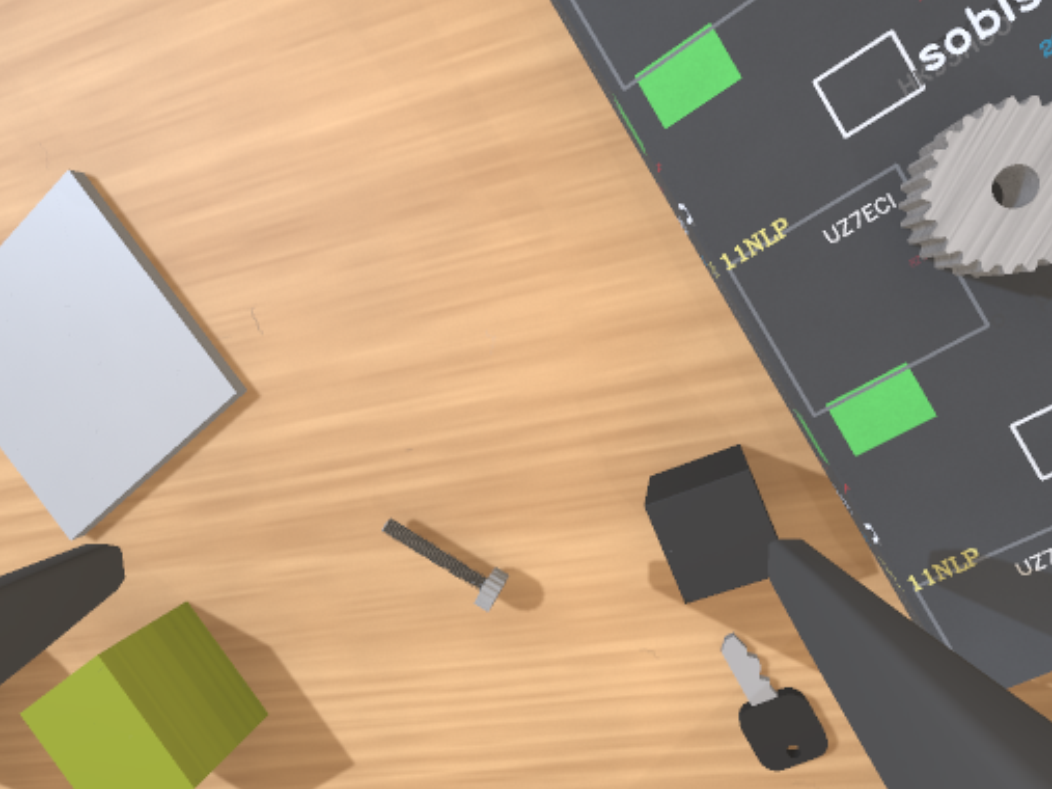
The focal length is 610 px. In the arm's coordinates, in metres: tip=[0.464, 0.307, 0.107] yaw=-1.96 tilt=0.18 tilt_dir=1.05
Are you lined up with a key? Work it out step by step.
Key: at (772, 713)
Where the gripper would land: (545, 452)
Gap right in the picture ≈ 0.066 m
Gap up in the picture ≈ -0.074 m
Picture right, in the arm's axes = (cos(yaw), sin(yaw)) = (cos(-1.96), sin(-1.96)) = (-0.379, -0.925)
Picture up, in the arm's axes = (-sin(yaw), cos(yaw)) = (0.925, -0.379)
Move = gap right * picture right + gap up * picture up = 0.066 * (-0.379, -0.925) + (-0.074) * (0.925, -0.379) = (-0.093, -0.033) m
Target = tip + move = (0.464, 0.307) + (-0.093, -0.033) = (0.371, 0.274) m
Length of the move = sqrt((-0.093)^2 + (-0.033)^2) = 0.099 m
Lined up (within 0.02 m)? 0.099 >= 0.02, so no
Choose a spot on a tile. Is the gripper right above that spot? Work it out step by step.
Tile: at (92, 358)
Where the gripper would land: (545, 452)
Gap right in the picture ≈ -0.148 m
Gap up in the picture ≈ 0.027 m
Picture right, in the arm's axes = (cos(yaw), sin(yaw)) = (cos(-1.96), sin(-1.96)) = (-0.379, -0.925)
Picture up, in the arm's axes = (-sin(yaw), cos(yaw)) = (0.925, -0.379)
Move = gap right * picture right + gap up * picture up = -0.148 * (-0.379, -0.925) + 0.027 * (0.925, -0.379) = (0.081, 0.127) m
Target = tip + move = (0.464, 0.307) + (0.081, 0.127) = (0.545, 0.434) m
Length of the move = sqrt(0.081^2 + 0.127^2) = 0.151 m
Lined up (within 0.02 m)? 0.151 >= 0.02, so no
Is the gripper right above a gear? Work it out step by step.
Gear: at (1030, 181)
Where the gripper would land: (545, 452)
Gap right in the picture ≈ 0.101 m
Gap up in the picture ≈ 0.064 m
Picture right, in the arm's axes = (cos(yaw), sin(yaw)) = (cos(-1.96), sin(-1.96)) = (-0.379, -0.925)
Picture up, in the arm's axes = (-sin(yaw), cos(yaw)) = (0.925, -0.379)
Move = gap right * picture right + gap up * picture up = 0.101 * (-0.379, -0.925) + 0.064 * (0.925, -0.379) = (0.021, -0.118) m
Target = tip + move = (0.464, 0.307) + (0.021, -0.118) = (0.485, 0.189) m
Length of the move = sqrt(0.021^2 + (-0.118)^2) = 0.120 m
Lined up (within 0.02 m)? 0.120 >= 0.02, so no
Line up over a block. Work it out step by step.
Block: at (146, 719)
Where the gripper would land: (545, 452)
Gap right in the picture ≈ -0.114 m
Gap up in the picture ≈ -0.076 m
Picture right, in the arm's axes = (cos(yaw), sin(yaw)) = (cos(-1.96), sin(-1.96)) = (-0.379, -0.925)
Picture up, in the arm's axes = (-sin(yaw), cos(yaw)) = (0.925, -0.379)
Move = gap right * picture right + gap up * picture up = -0.114 * (-0.379, -0.925) + (-0.076) * (0.925, -0.379) = (-0.027, 0.134) m
Target = tip + move = (0.464, 0.307) + (-0.027, 0.134) = (0.437, 0.441) m
Length of the move = sqrt((-0.027)^2 + 0.134^2) = 0.137 m
Lined up before moving (within 0.02 m)? 0.137 >= 0.02, so no
